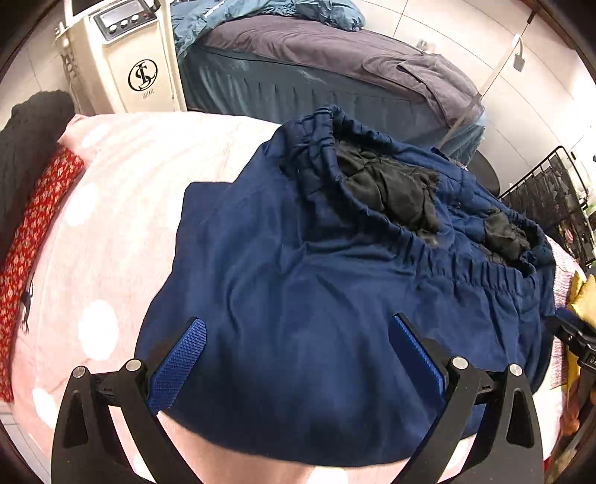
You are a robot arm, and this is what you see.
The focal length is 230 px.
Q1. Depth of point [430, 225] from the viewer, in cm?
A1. about 20.5 cm

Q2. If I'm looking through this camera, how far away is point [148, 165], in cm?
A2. about 26.1 cm

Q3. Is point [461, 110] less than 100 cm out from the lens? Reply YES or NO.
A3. YES

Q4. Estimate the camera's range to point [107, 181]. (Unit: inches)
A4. about 9.5 in

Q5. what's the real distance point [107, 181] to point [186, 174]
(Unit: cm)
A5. about 14.0 cm

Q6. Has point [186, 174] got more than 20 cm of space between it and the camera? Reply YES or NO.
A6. YES

